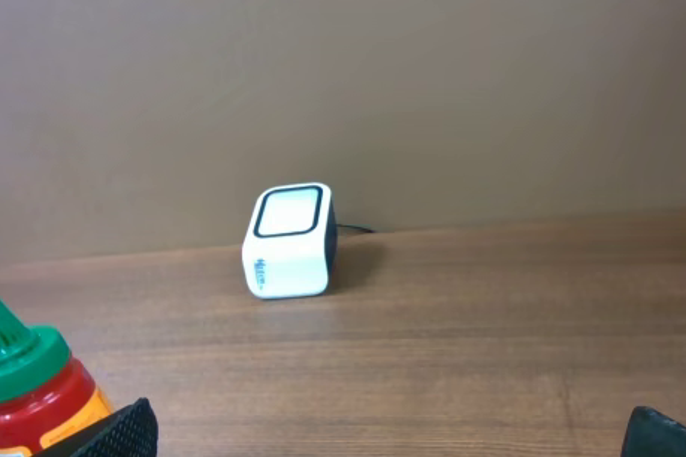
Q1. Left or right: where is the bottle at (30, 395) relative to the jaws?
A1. Left

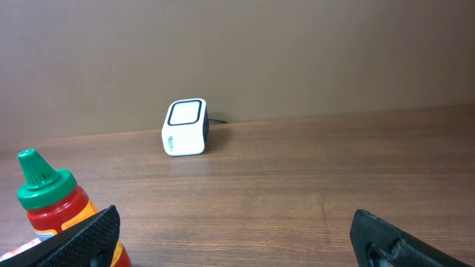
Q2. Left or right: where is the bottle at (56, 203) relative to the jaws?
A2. Left

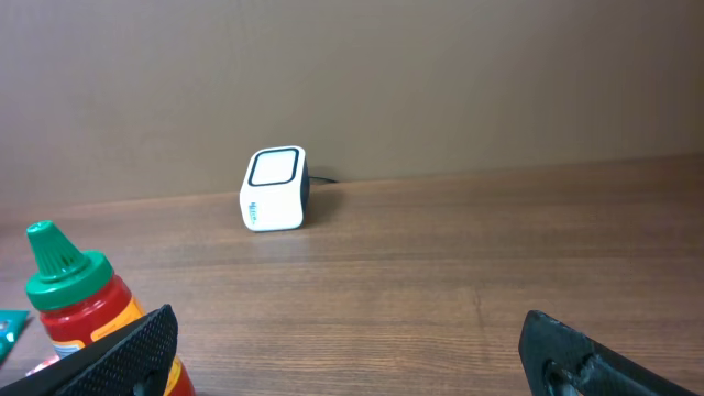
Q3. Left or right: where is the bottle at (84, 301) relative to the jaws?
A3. Left

